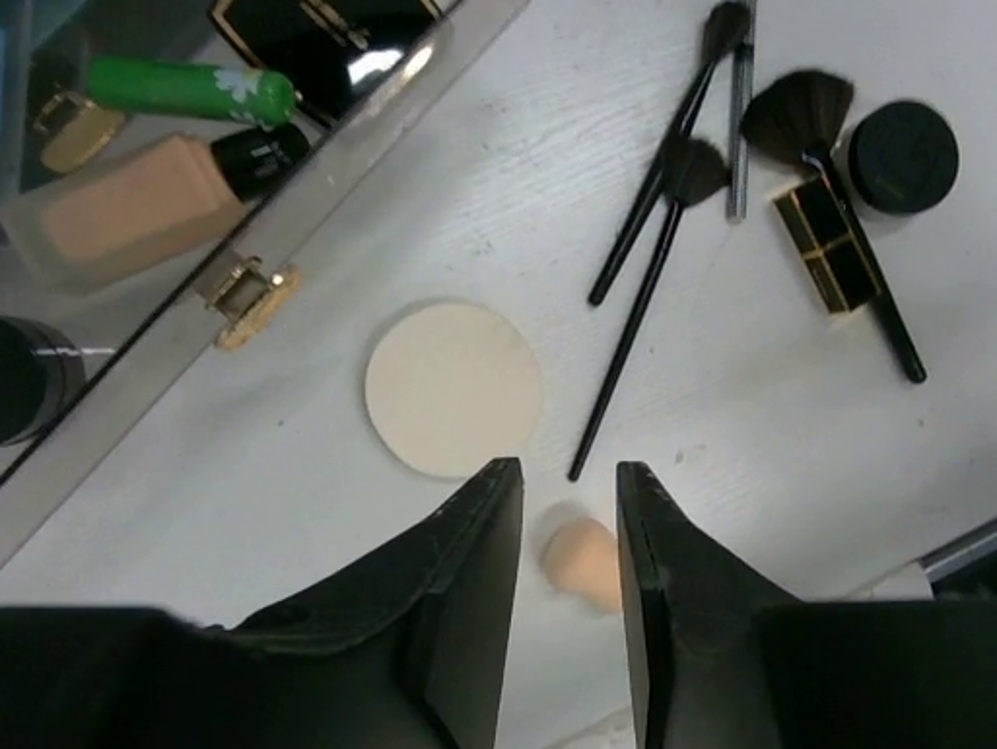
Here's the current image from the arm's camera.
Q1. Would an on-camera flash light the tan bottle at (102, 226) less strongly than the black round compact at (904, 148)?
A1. no

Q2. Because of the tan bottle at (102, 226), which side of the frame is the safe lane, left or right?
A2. right

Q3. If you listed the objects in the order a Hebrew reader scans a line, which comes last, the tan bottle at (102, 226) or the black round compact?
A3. the tan bottle

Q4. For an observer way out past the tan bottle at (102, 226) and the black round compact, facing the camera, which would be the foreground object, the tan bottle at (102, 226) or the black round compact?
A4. the black round compact

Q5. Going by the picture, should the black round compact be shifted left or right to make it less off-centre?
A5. left

